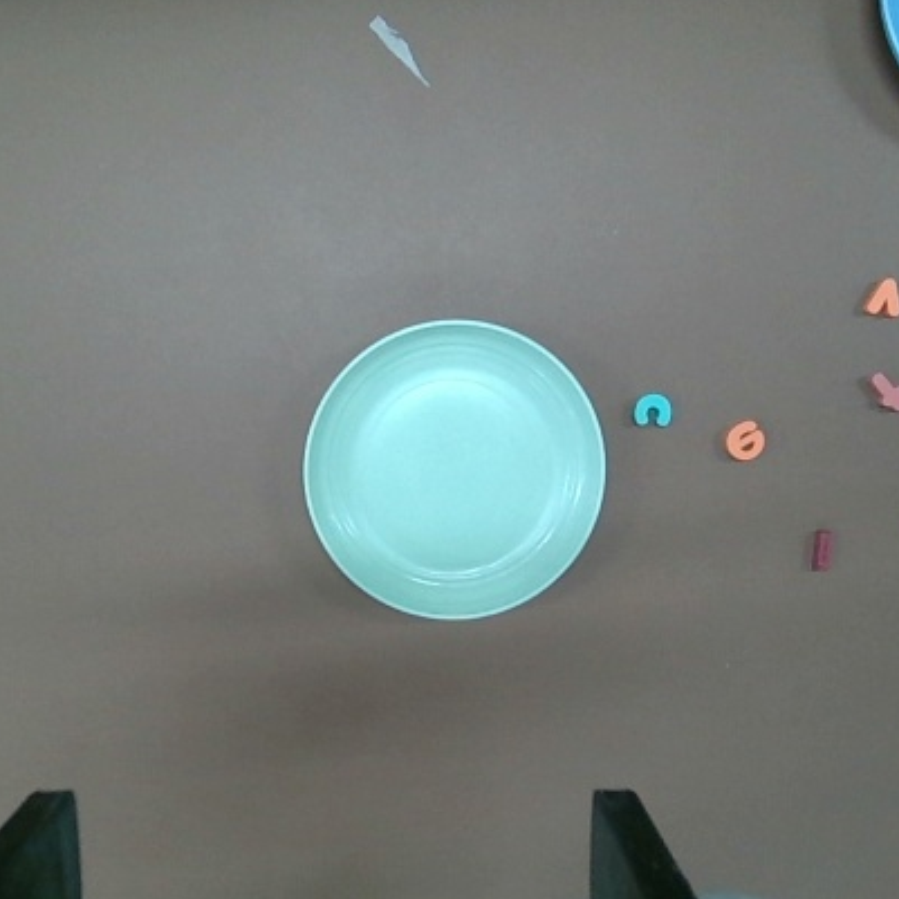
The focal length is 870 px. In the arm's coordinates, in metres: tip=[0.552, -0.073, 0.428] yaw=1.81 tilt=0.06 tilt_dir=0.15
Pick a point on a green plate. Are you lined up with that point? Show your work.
Green plate: pixel (456, 471)
Going straight down, the gripper lands at: (381, 476)
Error right in the picture: about 0.051 m
Error up in the picture: about 0.002 m
Picture right, in the arm's axes = (cos(yaw), sin(yaw)) = (cos(1.81), sin(1.81)) = (-0.237, 0.972)
Picture up, in the arm's axes = (-sin(yaw), cos(yaw)) = (-0.972, -0.237)
Move = error right * picture right + error up * picture up = 0.051 * (-0.237, 0.972) + 0.002 * (-0.972, -0.237) = (-0.014, 0.049) m
Target = tip + move = (0.552, -0.073) + (-0.014, 0.049) = (0.538, -0.024) m
Length of the move = sqrt((-0.014)^2 + 0.049^2) = 0.051 m
Lined up (within 0.02 m)? 0.051 >= 0.02, so no
